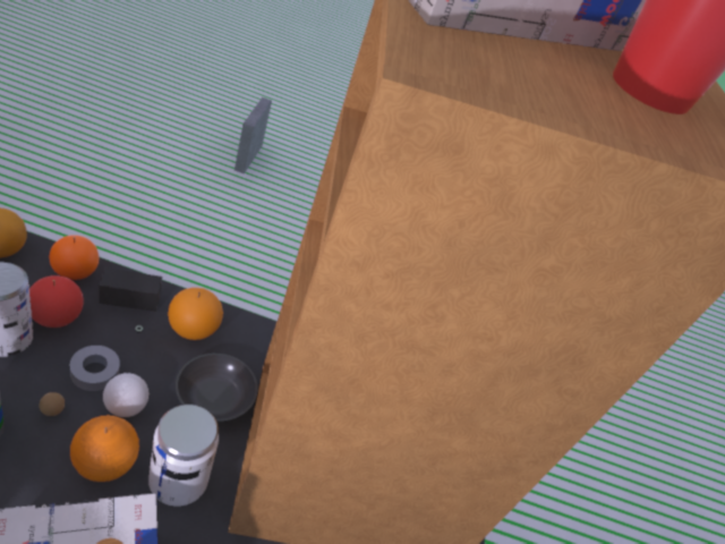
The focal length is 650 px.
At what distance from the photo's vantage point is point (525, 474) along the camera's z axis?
66.7cm

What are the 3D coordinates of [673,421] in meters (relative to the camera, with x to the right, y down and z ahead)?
(1.144, 0.548, 2.382)

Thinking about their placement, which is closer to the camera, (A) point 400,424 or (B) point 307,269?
(A) point 400,424

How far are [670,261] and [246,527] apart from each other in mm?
578

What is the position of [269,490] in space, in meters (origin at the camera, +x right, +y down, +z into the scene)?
(-0.104, 0.242, 0.719)

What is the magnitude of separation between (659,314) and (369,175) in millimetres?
255

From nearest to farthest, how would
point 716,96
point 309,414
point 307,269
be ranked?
point 716,96 → point 309,414 → point 307,269

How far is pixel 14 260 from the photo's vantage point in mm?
991

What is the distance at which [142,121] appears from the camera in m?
2.73

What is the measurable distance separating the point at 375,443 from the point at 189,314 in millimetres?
407

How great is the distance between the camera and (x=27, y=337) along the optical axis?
0.88 meters

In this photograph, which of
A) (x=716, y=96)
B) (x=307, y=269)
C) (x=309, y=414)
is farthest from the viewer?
(x=307, y=269)

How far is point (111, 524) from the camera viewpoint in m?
0.68

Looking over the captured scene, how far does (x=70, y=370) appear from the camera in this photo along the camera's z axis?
0.87 metres

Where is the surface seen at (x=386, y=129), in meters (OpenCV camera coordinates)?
(0.015, -0.088, 0.402)

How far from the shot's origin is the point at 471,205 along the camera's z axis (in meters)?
0.44

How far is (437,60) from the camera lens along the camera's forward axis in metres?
0.42

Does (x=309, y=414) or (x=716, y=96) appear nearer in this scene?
(x=716, y=96)

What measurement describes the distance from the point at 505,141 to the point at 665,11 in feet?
0.49

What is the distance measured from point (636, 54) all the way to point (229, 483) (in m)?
0.68

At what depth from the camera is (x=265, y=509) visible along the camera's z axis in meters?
0.75

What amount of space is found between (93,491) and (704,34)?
781 mm

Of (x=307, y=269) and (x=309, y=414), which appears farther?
(x=307, y=269)
